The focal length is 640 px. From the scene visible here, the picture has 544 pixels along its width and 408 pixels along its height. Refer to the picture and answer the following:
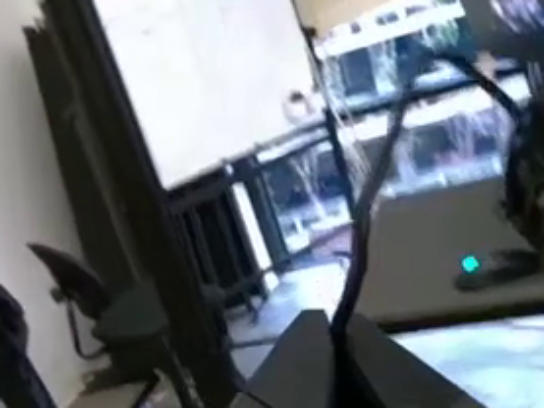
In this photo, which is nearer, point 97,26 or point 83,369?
point 97,26

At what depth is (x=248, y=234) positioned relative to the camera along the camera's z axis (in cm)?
323.3

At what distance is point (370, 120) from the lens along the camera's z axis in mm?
3321

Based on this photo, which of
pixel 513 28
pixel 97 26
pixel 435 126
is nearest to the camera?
pixel 97 26

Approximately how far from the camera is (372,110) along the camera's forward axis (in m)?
3.309

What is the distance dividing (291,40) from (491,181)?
193.2 cm

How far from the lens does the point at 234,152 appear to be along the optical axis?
116.08 inches

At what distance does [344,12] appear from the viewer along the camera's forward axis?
10.426 feet

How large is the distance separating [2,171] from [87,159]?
48.6 cm

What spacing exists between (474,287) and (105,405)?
7.964ft

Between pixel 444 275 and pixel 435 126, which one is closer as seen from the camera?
pixel 444 275

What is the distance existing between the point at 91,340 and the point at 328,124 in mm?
1693

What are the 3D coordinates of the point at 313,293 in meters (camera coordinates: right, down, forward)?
(0.218, 0.474, 3.337)

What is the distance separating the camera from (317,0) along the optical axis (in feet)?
10.449

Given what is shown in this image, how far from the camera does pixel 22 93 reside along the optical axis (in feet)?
9.683

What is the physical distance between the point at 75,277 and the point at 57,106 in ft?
3.258

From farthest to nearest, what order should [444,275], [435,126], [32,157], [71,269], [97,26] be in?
1. [435,126]
2. [32,157]
3. [71,269]
4. [444,275]
5. [97,26]

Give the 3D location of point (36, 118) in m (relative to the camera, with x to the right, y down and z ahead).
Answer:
(-1.108, -0.399, 2.997)

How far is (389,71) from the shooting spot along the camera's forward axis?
10.589 ft

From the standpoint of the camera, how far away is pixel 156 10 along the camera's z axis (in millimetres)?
2691

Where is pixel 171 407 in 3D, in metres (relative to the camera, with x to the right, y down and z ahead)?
(-0.397, 0.808, 2.485)

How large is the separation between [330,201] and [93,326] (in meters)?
1.687
